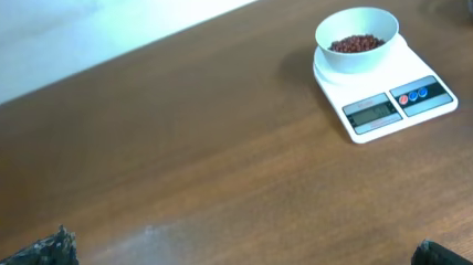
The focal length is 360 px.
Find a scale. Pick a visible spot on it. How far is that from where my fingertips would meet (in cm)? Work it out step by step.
Where the fingertips would meet: at (245, 257), depth: about 9.5 cm
Scale: at (385, 98), depth: about 51.8 cm
Forward = object depth - fingertip depth = 51.8 - 9.5 = 42.3 cm
Right of the fingertips: about 19.7 cm
Down from the fingertips: about -8.0 cm
Straight-line distance = sqrt(forward^2 + right^2 + down^2) = sqrt(42.3^2 + 19.7^2 + (-8.0)^2) = 47.3 cm
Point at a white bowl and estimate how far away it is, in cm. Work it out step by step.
Position in the image: (357, 20)
Edge pixels: (316, 40), (392, 40)
Span in the image = 392 - 316 = 76 px
Actual span: about 11.5 cm
Distance from the camera = focal length * actual span / span in the image = 360 * 11.5 / 76 = 54.5 cm
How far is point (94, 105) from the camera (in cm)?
73.8
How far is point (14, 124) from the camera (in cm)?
77.2
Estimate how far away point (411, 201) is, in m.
0.427
